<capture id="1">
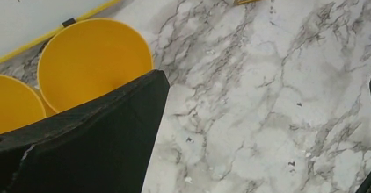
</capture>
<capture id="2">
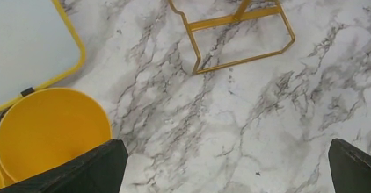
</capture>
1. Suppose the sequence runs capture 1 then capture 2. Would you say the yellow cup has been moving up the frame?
No
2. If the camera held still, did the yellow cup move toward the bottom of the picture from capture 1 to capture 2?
Yes
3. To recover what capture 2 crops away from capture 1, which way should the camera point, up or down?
Down
